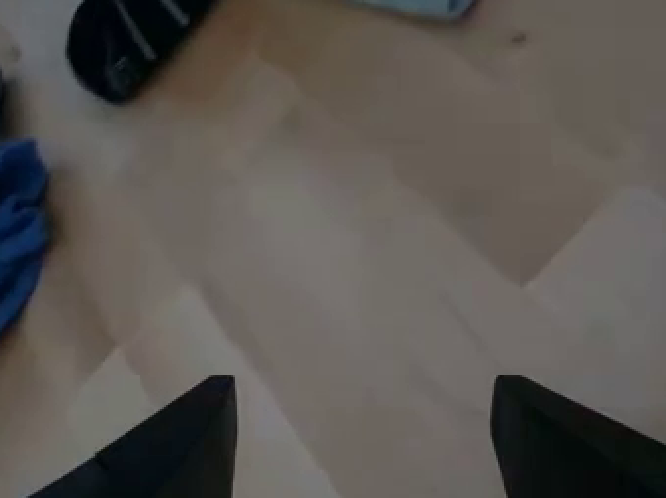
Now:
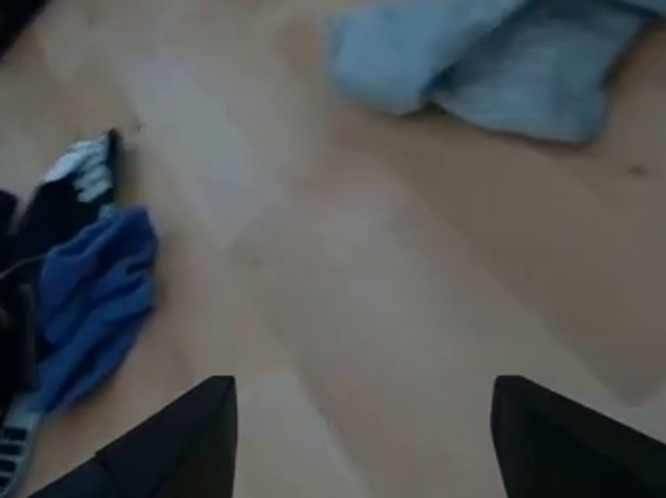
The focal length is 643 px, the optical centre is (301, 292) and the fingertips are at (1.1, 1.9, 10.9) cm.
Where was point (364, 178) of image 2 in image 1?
[254, 79]
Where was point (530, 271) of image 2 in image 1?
[420, 157]
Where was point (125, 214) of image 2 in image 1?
[7, 148]
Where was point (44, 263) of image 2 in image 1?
out of view
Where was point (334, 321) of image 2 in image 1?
[233, 235]
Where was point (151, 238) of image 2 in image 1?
[40, 171]
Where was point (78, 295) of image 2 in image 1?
out of view
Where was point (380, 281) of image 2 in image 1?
[276, 187]
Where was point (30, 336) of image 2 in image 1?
out of view
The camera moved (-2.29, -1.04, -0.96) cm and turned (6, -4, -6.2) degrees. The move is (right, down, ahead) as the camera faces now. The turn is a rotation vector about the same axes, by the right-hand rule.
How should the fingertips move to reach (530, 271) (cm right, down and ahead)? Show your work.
Match in image 1: (420, 157)
Lens distortion: small
With the camera's turn undone = (420, 157) rotated by (-6, 4, 6.2) degrees = (475, 240)
Disparity in x = 475 - 530 = -55 px
Pixels from centre = 475 - 301 = 174 px
Depth = (focal length × move right - pixels from centre × move ahead) / disparity = (643 × (-2.29) - 174 × (-0.96)) / (-55) = (-1472.47 - (-167.04)) / (-55) = -1305.43 / (-55) = 23.7 cm
Right of the camera = (x - centre x) × depth / focal length = (530 - 301) × 23.7 / 643 = 8.4 cm
Down from the camera = (y - centre y) × depth / focal length = (271 - 292) × 23.7 / 643 = -0.8 cm
Offset = (right, down, depth) - fingertips = (8.4, -0.8, 23.7) - (1.1, 1.9, 10.9) = (7.3, -2.7, 12.8) cm
Between the fingers? no
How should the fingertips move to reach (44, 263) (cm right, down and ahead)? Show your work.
Match in image 1: out of view, so can't triangulate
Estimated depth ≈ 31.0 cm
Right of the camera = (x - centre x) × depth / focal length = (44 - 301) × 31.0 / 643 = -12.4 cm
Down from the camera = (y - centre y) × depth / focal length = (263 - 292) × 31.0 / 643 = -1.4 cm
Offset = (right, down, depth) - fingertips = (-12.4, -1.4, 31.0) - (1.1, 1.9, 10.9) = (-13.5, -3.3, 20.1) cm
Between the fingers? no
